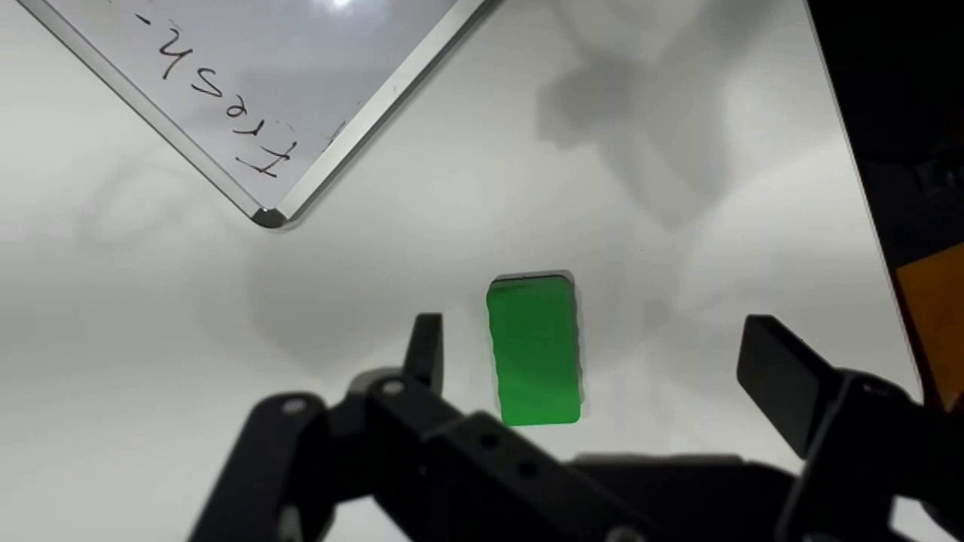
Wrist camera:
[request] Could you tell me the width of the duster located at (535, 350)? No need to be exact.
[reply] 6 cm
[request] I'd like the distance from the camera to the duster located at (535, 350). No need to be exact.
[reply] 37 cm
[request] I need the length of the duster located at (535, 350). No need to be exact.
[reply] 11 cm
